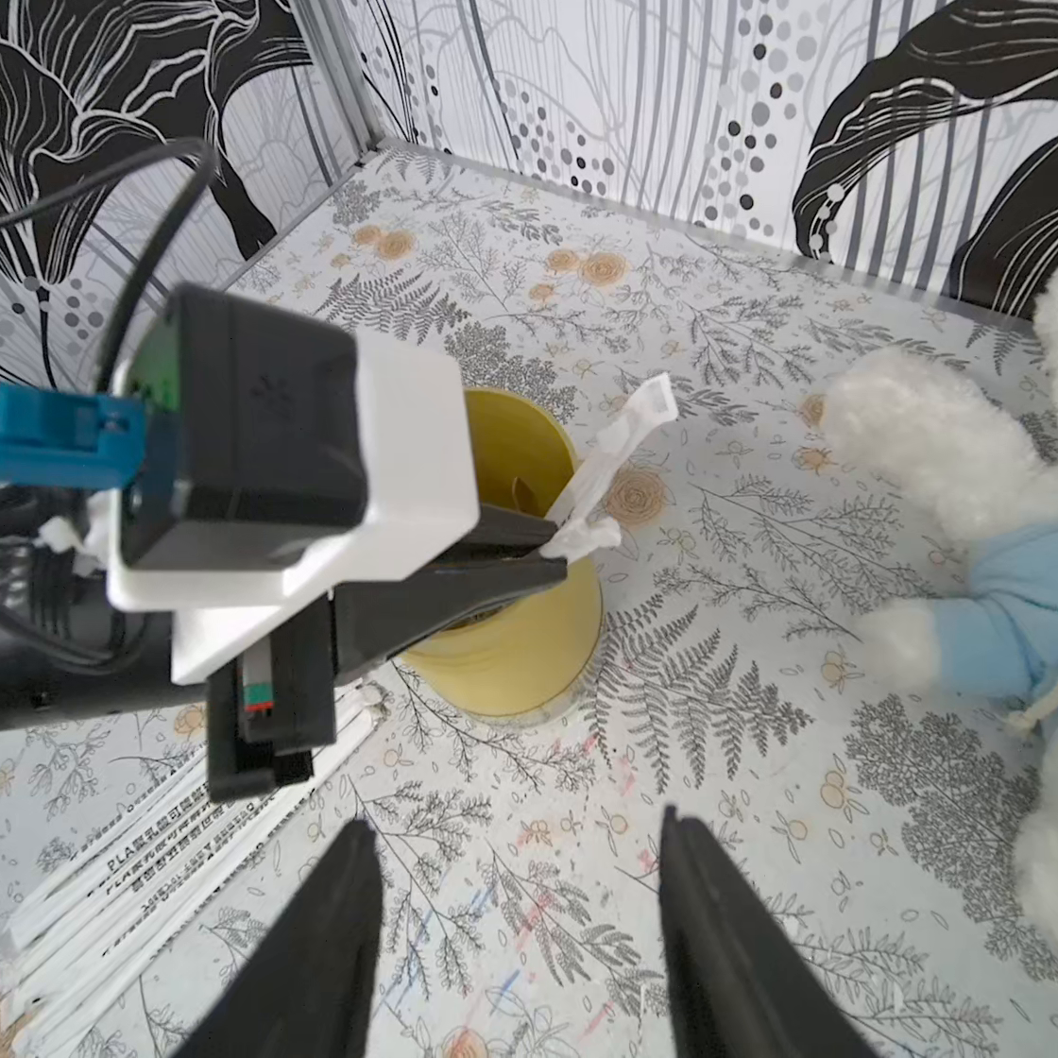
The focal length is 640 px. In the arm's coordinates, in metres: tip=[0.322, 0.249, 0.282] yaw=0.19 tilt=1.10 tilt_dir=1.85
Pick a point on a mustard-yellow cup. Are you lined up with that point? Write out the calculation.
Mustard-yellow cup: at (507, 662)
Going straight down, the gripper lands at: (625, 949)
Error right in the image ≈ -0.036 m
Error up in the image ≈ 0.090 m
Image right, in the arm's axes = (cos(yaw), sin(yaw)) = (cos(0.19), sin(0.19)) = (0.982, 0.189)
Image up, in the arm's axes = (-sin(yaw), cos(yaw)) = (-0.189, 0.982)
Move = error right · image right + error up · image up = -0.036 · (0.982, 0.189) + 0.090 · (-0.189, 0.982) = (-0.052, 0.082) m
Goal = tip + move = (0.322, 0.249) + (-0.052, 0.082) = (0.270, 0.331) m
Length of the move = √((-0.052)² + 0.082²) = 0.097 m
Lined up (within 0.02 m)? 0.097 ≥ 0.02, so no
